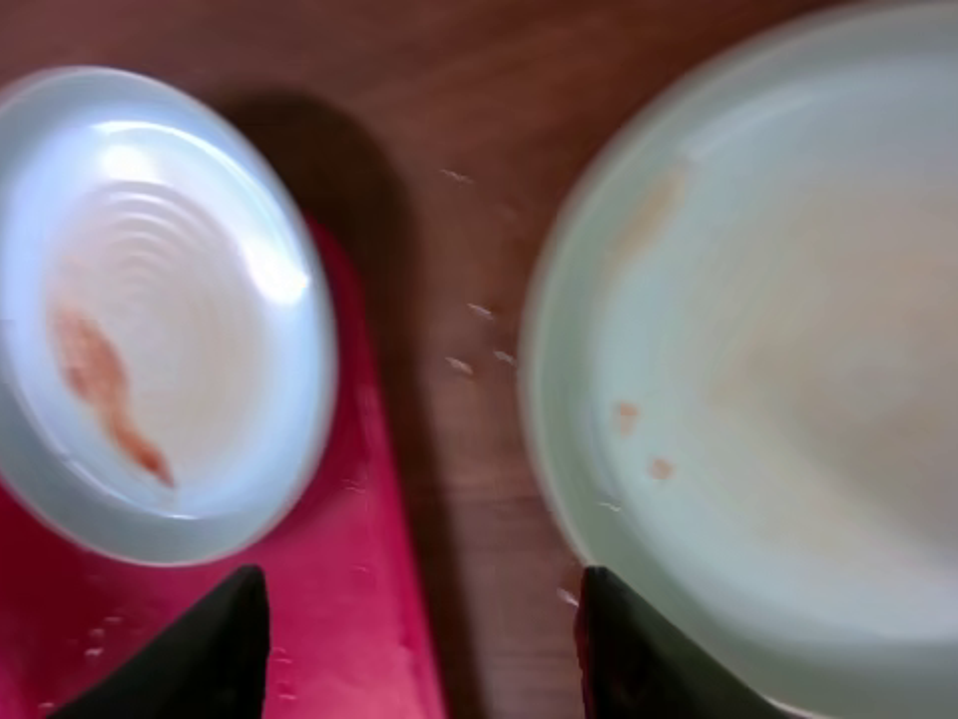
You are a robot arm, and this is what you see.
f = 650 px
Q: side-to-side offset of the pale round plate near <829, 342> from fingertips
(a) 118 mm left
(b) 118 mm right
A: (b) 118 mm right
Q: Range to the pale round plate near <829, 342>?
(a) 390 mm
(b) 188 mm
A: (b) 188 mm
